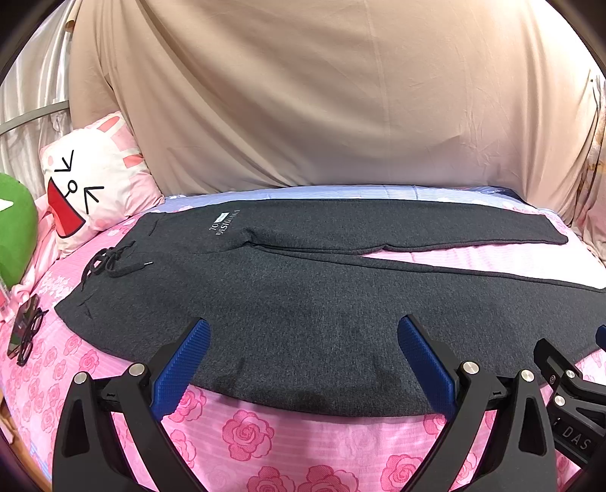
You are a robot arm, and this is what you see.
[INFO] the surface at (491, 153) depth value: 38.0 centimetres.
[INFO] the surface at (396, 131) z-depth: 37.7 centimetres.
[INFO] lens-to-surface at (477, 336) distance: 15.9 centimetres.
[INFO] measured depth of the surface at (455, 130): 34.8 centimetres.
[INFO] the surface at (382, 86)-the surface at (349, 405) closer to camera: The surface at (349, 405).
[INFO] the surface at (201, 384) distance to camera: 14.9 centimetres.
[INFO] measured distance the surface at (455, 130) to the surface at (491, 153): 14.0 centimetres.
